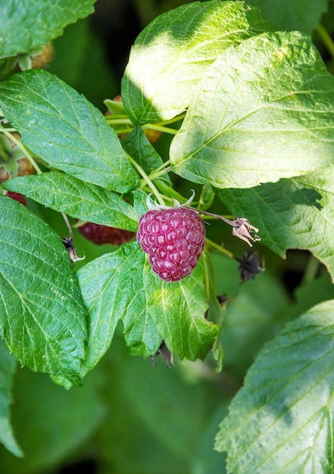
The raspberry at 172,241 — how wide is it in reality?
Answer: 0.021 metres
